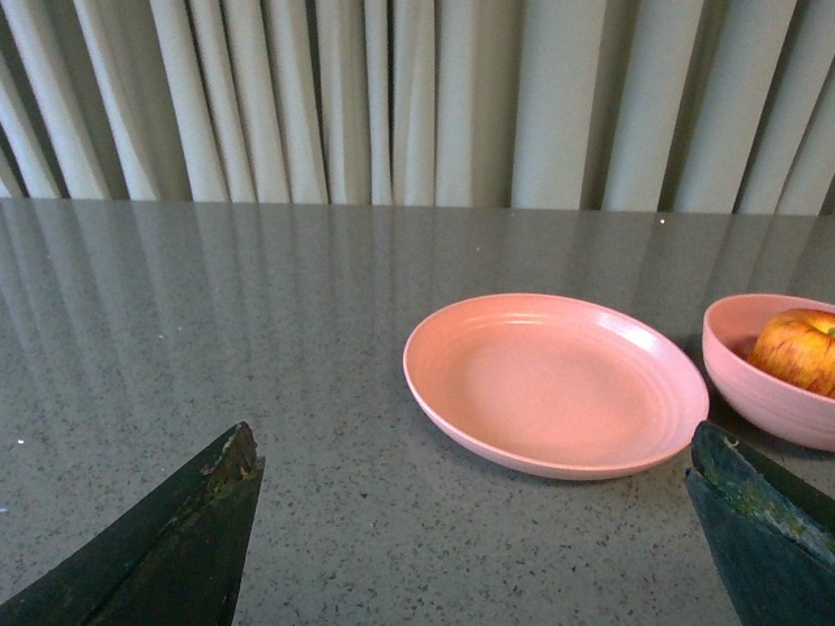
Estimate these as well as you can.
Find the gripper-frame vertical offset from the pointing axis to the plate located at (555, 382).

It's 15.0 cm down.

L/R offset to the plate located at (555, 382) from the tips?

Roughly 8.8 cm right for the plate.

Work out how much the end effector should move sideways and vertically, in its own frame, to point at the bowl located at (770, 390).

You'd move 18.5 cm right and 10.5 cm down.

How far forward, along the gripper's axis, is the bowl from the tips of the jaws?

Looks like 14.8 cm.

